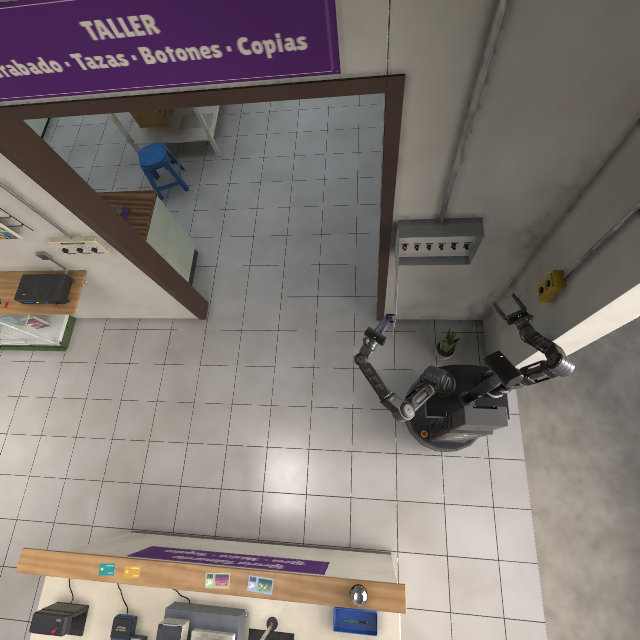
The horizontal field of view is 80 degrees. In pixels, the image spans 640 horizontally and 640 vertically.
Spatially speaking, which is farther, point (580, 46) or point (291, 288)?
point (291, 288)

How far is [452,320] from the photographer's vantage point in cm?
331.3

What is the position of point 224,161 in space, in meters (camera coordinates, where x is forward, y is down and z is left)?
(4.273, -1.772, 1.068)

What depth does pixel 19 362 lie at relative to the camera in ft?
12.150

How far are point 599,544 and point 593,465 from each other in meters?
0.515

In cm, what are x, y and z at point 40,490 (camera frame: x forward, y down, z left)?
(324.4, 144.8, 237.3)

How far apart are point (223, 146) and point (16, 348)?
297.7 cm

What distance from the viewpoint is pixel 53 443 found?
3375 mm

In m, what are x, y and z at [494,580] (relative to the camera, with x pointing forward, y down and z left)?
(2.636, 1.797, -1.204)

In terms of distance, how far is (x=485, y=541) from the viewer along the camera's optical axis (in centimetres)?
272.1

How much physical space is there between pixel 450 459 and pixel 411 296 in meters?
1.287

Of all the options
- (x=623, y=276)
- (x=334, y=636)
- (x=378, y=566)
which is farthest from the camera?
(x=378, y=566)

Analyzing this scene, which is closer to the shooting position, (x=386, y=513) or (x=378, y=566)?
(x=378, y=566)

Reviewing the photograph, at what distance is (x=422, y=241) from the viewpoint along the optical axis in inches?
81.86

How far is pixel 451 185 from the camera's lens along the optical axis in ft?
5.527

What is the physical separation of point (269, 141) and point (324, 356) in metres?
2.584

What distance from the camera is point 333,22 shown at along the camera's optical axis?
3.639 ft

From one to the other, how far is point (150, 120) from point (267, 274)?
7.254ft

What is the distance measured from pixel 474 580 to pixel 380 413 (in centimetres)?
128.1

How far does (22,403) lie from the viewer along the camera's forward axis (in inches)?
139.66

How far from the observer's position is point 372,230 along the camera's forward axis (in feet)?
12.223

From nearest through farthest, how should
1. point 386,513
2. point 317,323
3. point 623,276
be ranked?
point 623,276 < point 386,513 < point 317,323

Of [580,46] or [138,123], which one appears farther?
[138,123]
